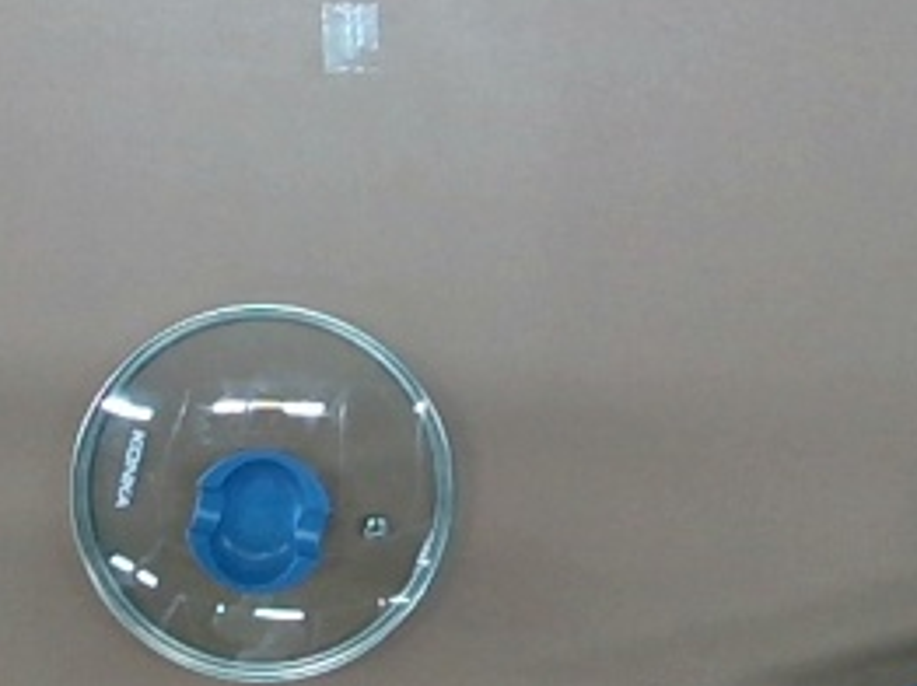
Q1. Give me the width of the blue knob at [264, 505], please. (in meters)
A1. 0.053 m

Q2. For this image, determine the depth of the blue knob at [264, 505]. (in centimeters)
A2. 56.9 cm

